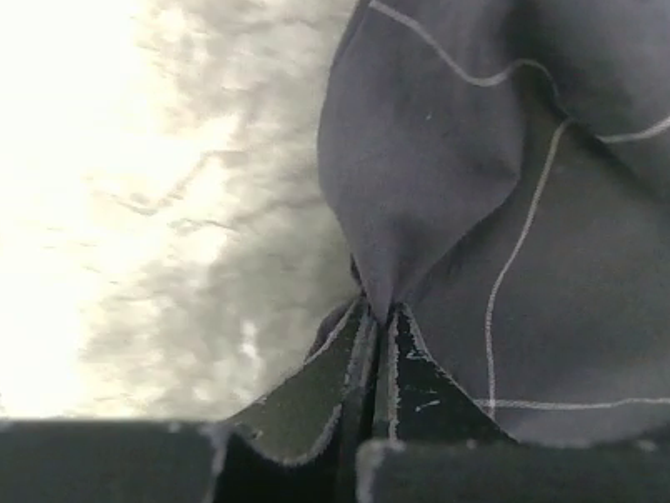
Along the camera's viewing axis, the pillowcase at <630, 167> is 145 mm out.
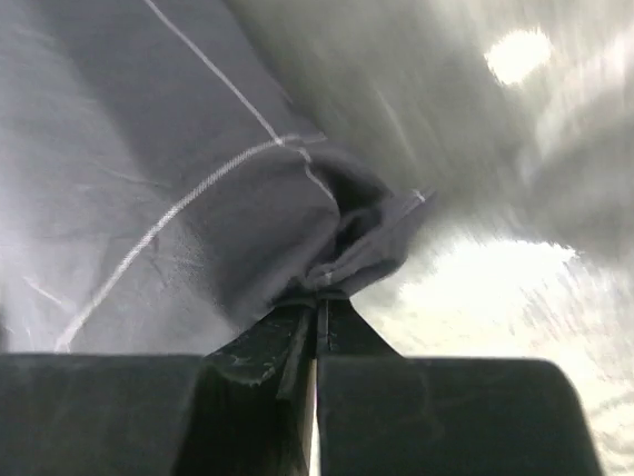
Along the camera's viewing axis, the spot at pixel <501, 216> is 142 mm out.
